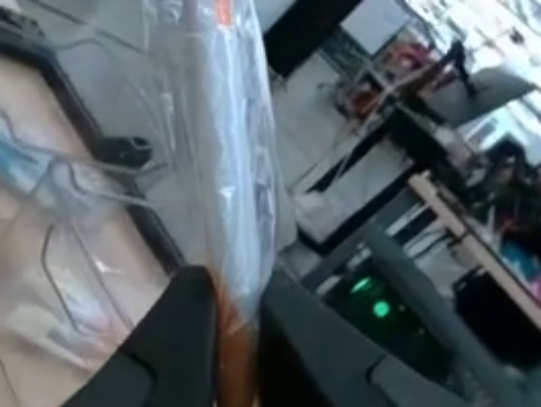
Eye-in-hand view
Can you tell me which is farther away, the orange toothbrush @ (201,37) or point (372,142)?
It would be point (372,142).

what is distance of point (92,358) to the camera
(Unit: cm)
Roughly 45.2 cm.

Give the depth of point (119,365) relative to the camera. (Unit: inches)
That's 2.8 in.

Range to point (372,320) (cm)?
305.0 cm, roughly.

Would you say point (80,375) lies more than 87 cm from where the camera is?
no

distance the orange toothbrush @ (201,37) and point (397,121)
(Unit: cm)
It's about 365.5 cm.

